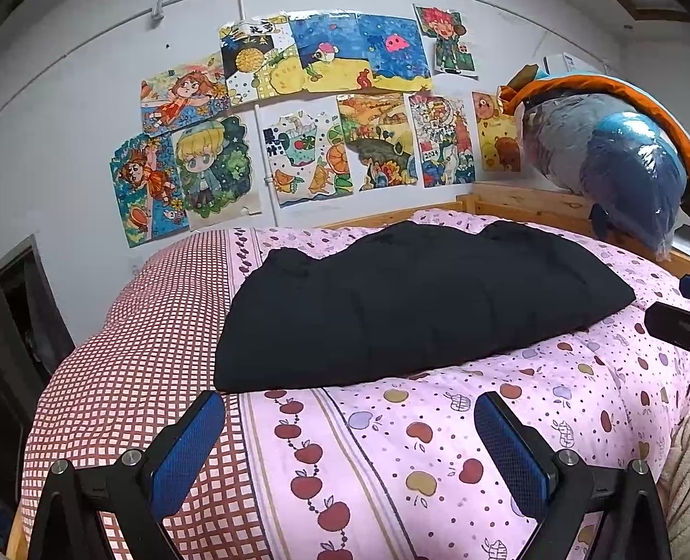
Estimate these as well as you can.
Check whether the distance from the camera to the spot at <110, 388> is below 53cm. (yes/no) yes
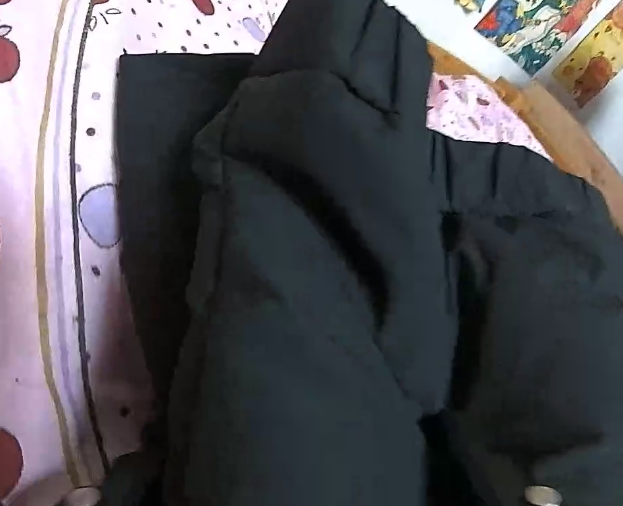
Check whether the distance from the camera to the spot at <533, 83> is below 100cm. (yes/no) yes
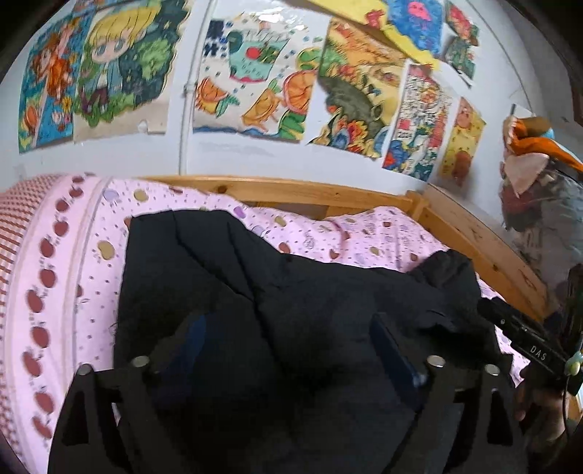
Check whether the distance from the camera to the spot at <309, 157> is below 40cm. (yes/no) no
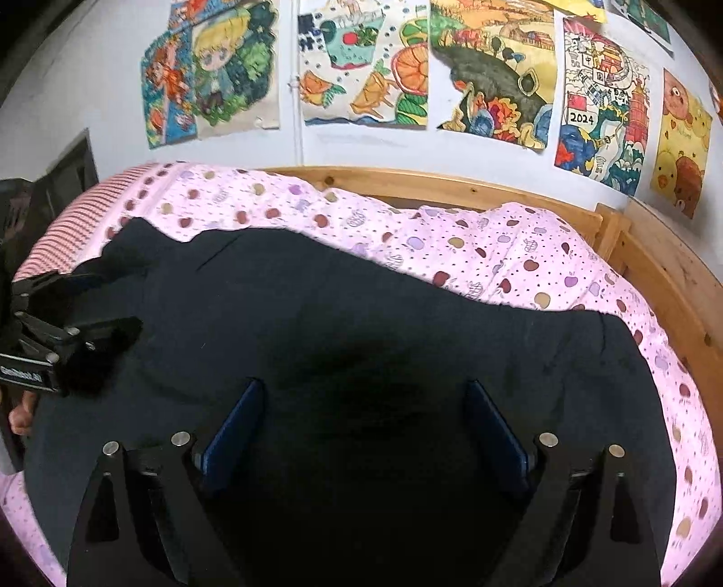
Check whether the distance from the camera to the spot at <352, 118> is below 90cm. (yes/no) yes
